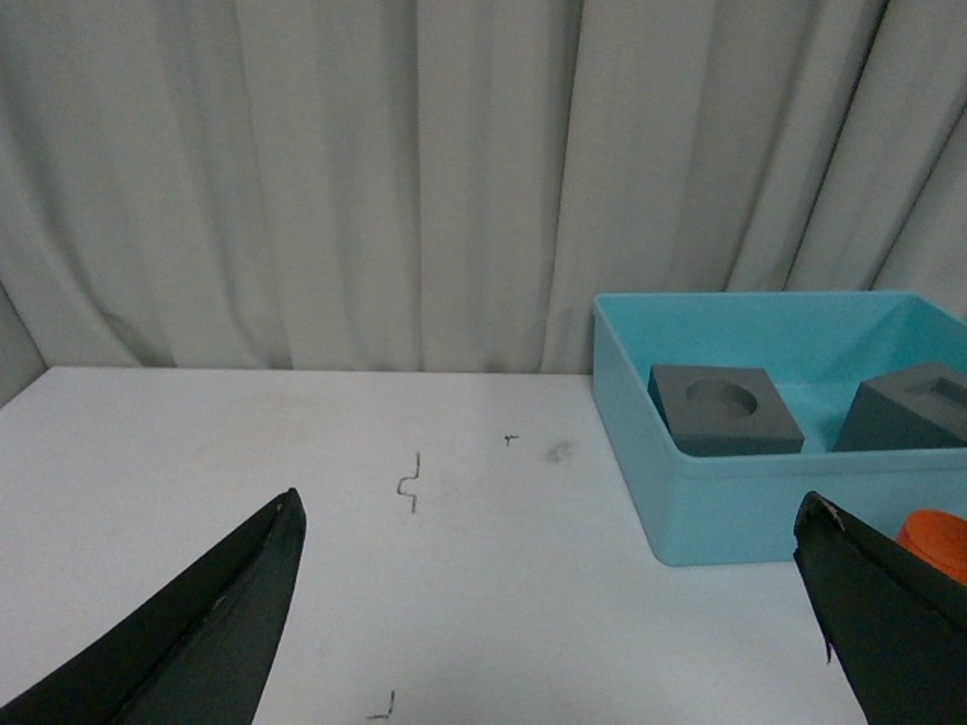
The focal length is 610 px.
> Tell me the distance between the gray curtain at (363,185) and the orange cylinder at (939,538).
46.4 centimetres
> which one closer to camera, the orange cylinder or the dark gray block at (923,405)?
the orange cylinder
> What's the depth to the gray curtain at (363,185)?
50.1 centimetres
